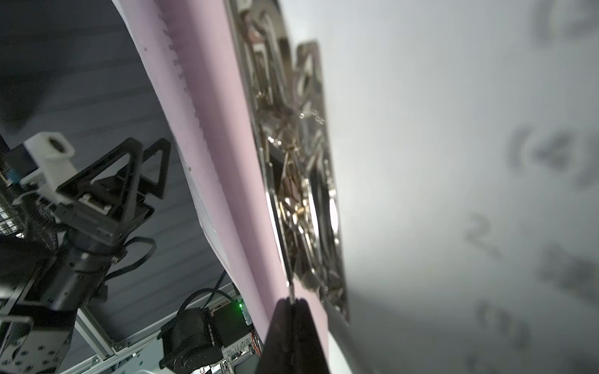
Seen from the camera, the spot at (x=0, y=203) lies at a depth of 46.0 centimeters.
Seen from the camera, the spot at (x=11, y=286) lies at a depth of 24.7 centimeters.
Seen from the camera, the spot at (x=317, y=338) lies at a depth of 7.5 centimeters.
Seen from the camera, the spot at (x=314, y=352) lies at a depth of 7.0 centimeters.
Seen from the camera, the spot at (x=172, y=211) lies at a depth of 66.1 centimeters.
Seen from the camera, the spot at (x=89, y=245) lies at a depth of 27.1 centimeters.
